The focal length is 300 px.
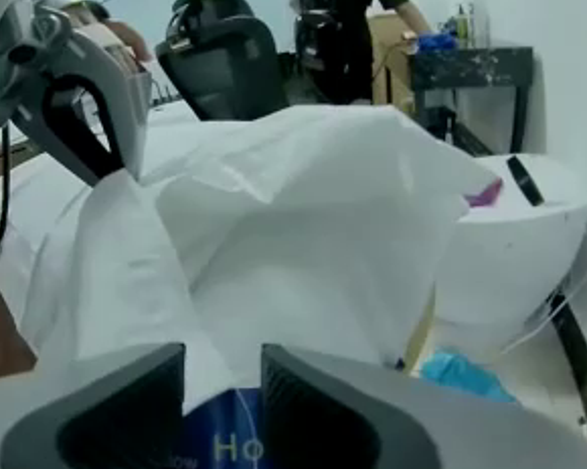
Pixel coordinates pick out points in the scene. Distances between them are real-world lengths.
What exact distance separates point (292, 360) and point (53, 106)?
0.23 meters

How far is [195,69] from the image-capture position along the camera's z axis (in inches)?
33.20

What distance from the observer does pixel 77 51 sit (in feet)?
0.47

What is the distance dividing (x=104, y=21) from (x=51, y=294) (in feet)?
0.77

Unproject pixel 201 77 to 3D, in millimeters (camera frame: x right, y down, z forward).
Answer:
(-282, -503, 868)

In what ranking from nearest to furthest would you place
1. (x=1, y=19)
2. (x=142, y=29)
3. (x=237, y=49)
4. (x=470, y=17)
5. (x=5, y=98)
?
(x=1, y=19)
(x=5, y=98)
(x=237, y=49)
(x=470, y=17)
(x=142, y=29)

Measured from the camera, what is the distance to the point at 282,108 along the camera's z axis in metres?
0.82

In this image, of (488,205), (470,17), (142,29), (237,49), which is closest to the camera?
(237,49)

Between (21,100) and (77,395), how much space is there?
21.2 cm

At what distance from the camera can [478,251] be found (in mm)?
855

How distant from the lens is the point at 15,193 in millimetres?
288

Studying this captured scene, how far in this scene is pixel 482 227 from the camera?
31.79 inches

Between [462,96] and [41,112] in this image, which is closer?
[41,112]

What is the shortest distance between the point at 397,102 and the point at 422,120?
0.90 metres

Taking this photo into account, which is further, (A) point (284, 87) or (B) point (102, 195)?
(A) point (284, 87)

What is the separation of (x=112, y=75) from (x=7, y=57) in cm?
7.3

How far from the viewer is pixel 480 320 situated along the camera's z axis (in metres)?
1.04

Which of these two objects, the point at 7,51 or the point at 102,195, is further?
the point at 102,195

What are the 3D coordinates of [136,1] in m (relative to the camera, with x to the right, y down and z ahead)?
(-1.469, -2.327, 2.245)

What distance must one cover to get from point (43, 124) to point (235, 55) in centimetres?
69.0

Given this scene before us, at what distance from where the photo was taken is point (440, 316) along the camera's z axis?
1.11 metres

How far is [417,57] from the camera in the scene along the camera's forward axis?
3.345ft

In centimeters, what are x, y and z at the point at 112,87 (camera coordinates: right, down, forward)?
(-11.6, -9.6, 16.2)
